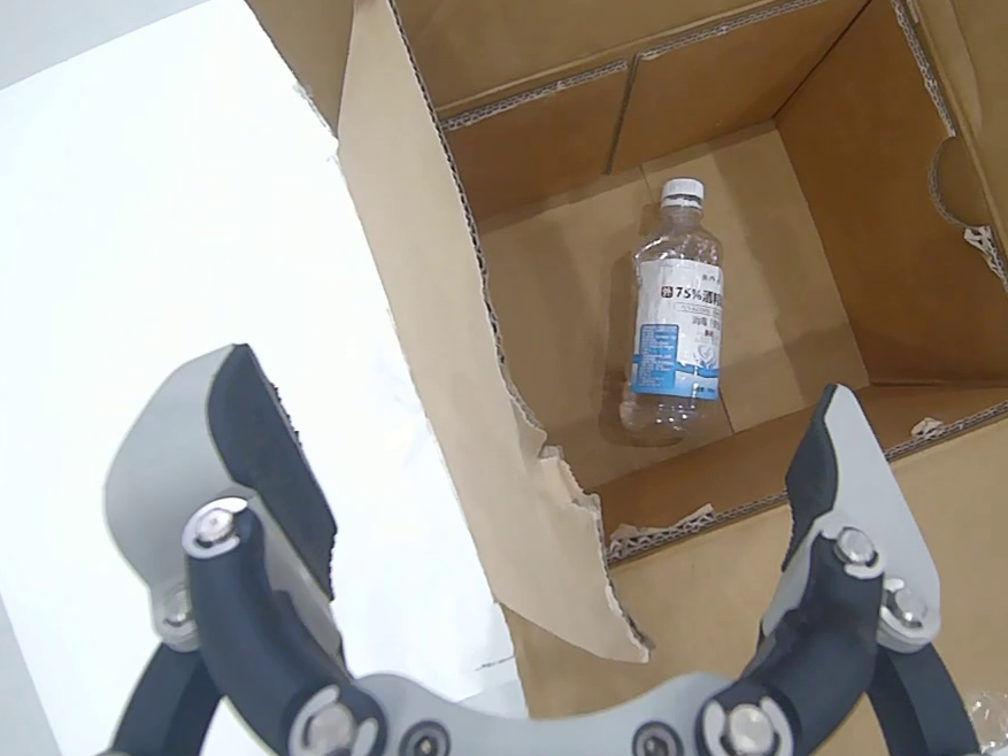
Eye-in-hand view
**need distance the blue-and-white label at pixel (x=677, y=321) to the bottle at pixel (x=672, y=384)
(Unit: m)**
I get 0.041 m.

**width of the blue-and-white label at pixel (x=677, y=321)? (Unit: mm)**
It's about 56 mm across.

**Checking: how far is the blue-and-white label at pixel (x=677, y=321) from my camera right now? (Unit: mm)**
Looks like 358 mm.

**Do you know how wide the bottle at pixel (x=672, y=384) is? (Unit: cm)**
I'd say 5.5 cm.

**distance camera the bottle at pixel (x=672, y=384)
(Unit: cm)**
Depth: 35.4 cm.

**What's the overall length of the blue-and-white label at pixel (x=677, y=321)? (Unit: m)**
Maybe 0.090 m.

